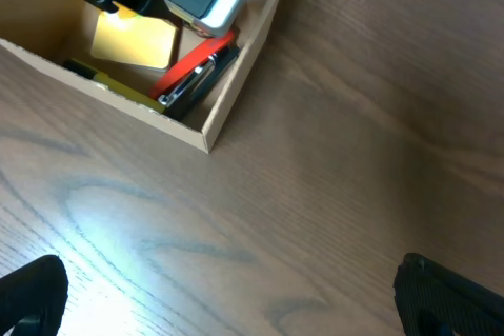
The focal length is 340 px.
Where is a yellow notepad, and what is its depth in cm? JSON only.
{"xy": [133, 41], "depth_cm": 33.6}
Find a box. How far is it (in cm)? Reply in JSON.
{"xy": [37, 20], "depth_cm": 30.0}
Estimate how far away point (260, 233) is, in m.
0.332
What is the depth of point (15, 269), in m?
0.321
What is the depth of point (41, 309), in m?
0.084
